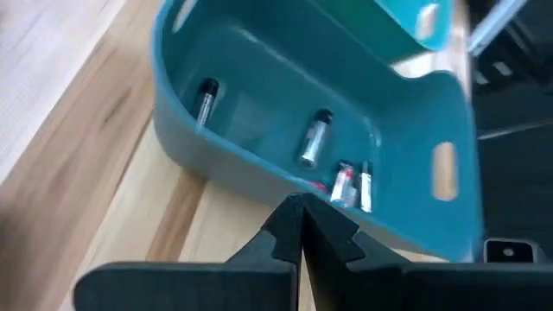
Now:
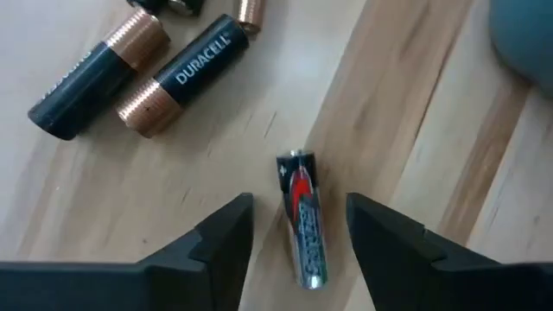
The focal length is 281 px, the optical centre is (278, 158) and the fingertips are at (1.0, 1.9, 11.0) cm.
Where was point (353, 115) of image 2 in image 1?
[49, 176]
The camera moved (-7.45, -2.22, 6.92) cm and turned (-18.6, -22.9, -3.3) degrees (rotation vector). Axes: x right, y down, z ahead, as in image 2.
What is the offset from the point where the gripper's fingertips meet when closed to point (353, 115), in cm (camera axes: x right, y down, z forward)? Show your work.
Same point in image 1: (49, 176)
Lens distortion: small
Corrected for the turn = (49, 176) rotated by (18.6, 22.9, 3.3) degrees = (194, 79)
Parallax in x = 194 - 353 = -159 px
Pixels from centre = 194 - 278 = -84 px
Depth = (focal length * move right - pixels from centre * move ahead) / parallax = (281 * (-7.45) - (-84) * 6.92) / (-159) = (-2093.45 - (-581.28)) / (-159) = -1512.17 / (-159) = 9.5 cm
Right of the camera = (x - centre x) * depth / focal length = (353 - 278) * 9.5 / 281 = 2.5 cm
Down from the camera = (y - centre y) * depth / focal length = (115 - 158) * 9.5 / 281 = -1.5 cm
Offset = (right, down, depth) - fingertips = (2.5, -1.5, 9.5) - (1.0, 1.9, 11.0) = (1.5, -3.4, -1.5) cm
Would closing now pinch that exact spot? no
